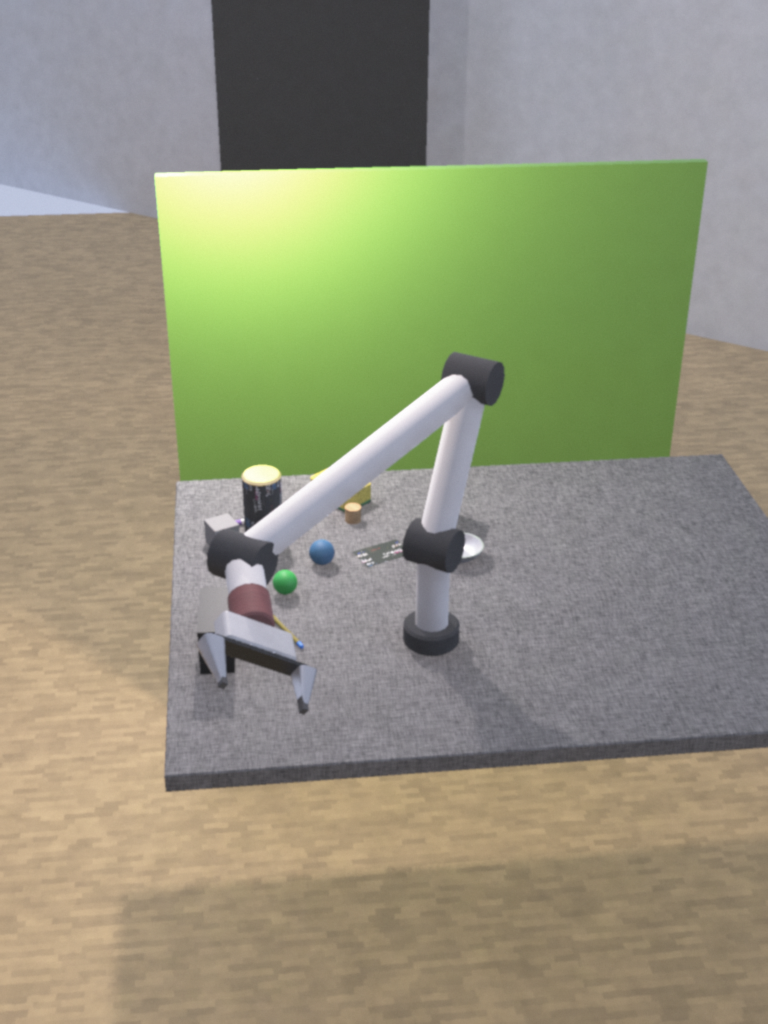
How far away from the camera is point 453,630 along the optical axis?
198.0 cm

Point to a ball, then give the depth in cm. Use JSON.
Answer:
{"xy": [285, 582], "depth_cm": 209.7}

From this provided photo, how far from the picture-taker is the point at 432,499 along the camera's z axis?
190.4 cm

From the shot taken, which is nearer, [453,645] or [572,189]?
[453,645]

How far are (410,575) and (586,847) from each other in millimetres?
952

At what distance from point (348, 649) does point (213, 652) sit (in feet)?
1.483

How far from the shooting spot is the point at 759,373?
489.6 centimetres

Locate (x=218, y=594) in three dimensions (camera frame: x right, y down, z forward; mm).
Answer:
(-249, 124, 1987)

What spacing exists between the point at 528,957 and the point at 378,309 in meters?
1.301

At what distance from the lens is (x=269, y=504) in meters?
2.212

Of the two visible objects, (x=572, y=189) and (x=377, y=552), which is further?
(x=572, y=189)

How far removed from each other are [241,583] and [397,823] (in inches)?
51.93

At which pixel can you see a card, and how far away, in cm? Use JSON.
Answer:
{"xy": [380, 553], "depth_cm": 222.9}

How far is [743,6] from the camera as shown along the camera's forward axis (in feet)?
15.016

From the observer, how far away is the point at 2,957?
253.7 centimetres

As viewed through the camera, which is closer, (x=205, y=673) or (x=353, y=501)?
(x=205, y=673)

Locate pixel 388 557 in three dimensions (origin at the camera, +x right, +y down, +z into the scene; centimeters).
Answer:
(0.8, 7.6, 221.8)

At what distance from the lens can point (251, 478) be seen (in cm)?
220.2

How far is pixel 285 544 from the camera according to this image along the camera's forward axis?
1.763 m
